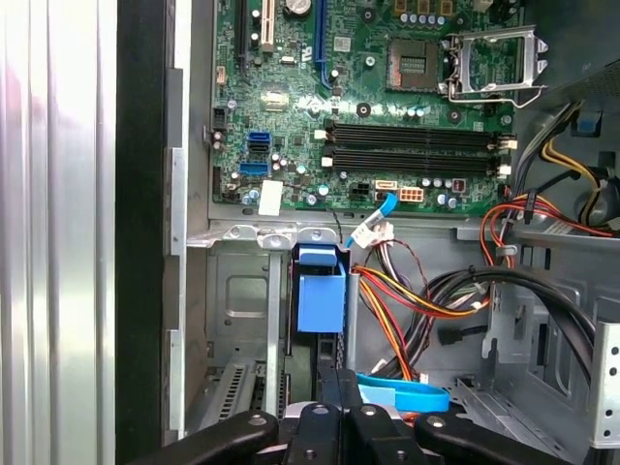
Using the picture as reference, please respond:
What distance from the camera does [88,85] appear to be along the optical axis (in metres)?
0.315

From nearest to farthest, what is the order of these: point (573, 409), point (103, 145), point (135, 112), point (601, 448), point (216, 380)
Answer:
point (135, 112), point (601, 448), point (573, 409), point (216, 380), point (103, 145)

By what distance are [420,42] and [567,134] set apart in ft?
0.490

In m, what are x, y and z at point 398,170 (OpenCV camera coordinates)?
(0.071, -0.054, 0.307)

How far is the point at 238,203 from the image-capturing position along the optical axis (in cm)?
30.8

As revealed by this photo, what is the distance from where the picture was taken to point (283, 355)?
179 millimetres

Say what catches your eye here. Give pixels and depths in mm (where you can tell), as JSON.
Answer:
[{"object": "flat blue cable", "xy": [402, 395]}, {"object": "disk", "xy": [320, 295], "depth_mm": 173}]

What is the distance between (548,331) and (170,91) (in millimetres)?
346

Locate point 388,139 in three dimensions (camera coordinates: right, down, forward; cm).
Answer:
(6.3, -7.9, 30.5)

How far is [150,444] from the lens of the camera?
15.8 centimetres

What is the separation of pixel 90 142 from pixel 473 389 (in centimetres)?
38.6

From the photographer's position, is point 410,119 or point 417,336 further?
point 410,119

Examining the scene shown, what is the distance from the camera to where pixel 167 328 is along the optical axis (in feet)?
0.524

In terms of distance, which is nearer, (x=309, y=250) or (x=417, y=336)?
(x=309, y=250)

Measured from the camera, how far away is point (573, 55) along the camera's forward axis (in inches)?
10.16

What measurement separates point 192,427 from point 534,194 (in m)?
0.283

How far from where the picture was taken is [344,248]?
181mm

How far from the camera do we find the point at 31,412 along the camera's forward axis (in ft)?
1.086
